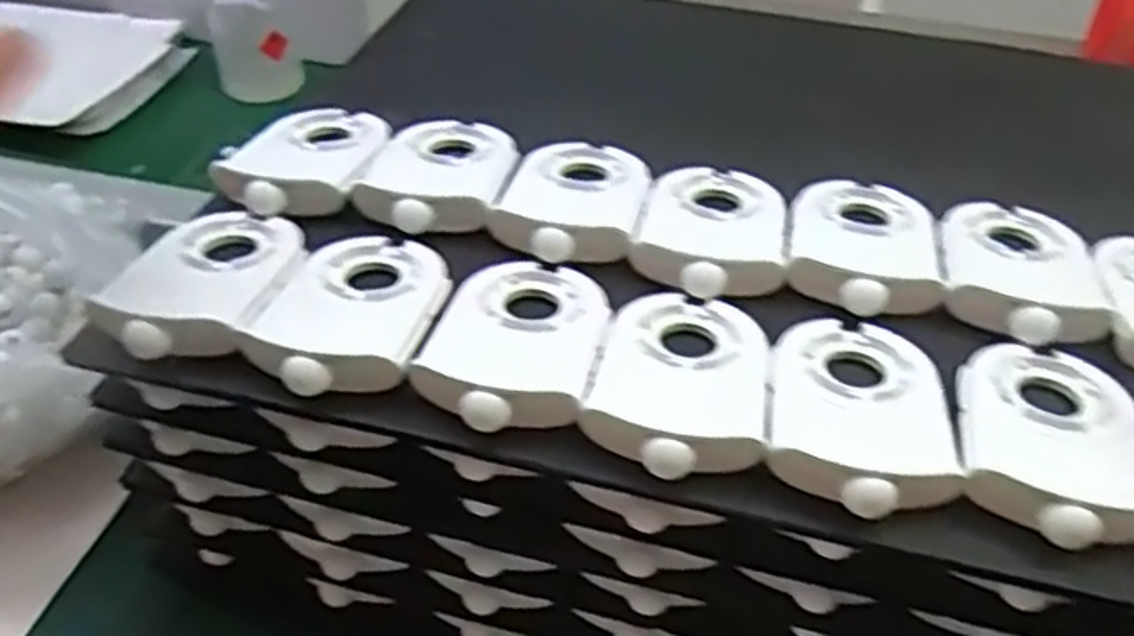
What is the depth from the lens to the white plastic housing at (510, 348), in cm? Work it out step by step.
Opposite edges: (411, 362), (594, 361)
Real span across the view ~ 6.4 cm
Apparent span = sqrt((594 - 411)**2 + (362 - 361)**2) = 183 px
Focal length ~ 980 px
Depth = focal length * real span / apparent span = 980 * 6.4 / 183 = 34.3 cm
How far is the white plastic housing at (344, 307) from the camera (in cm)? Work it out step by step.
Opposite edges: (242, 328), (429, 328)
Real span across the view ~ 6.8 cm
Apparent span = 429 - 242 = 187 px
Depth = focal length * real span / apparent span = 980 * 6.8 / 187 = 35.6 cm
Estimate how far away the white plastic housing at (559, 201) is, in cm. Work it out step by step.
Opposite edges: (493, 204), (642, 203)
Real span across the view ~ 6.2 cm
Apparent span = sqrt((642 - 493)**2 + (204 - 203)**2) = 149 px
Depth = focal length * real span / apparent span = 980 * 6.2 / 149 = 40.8 cm
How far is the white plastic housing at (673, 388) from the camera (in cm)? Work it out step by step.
Opposite edges: (578, 416), (766, 415)
Real span across the view ~ 6.4 cm
Apparent span = sqrt((766 - 578)**2 + (416 - 415)**2) = 188 px
Depth = focal length * real span / apparent span = 980 * 6.4 / 188 = 33.4 cm
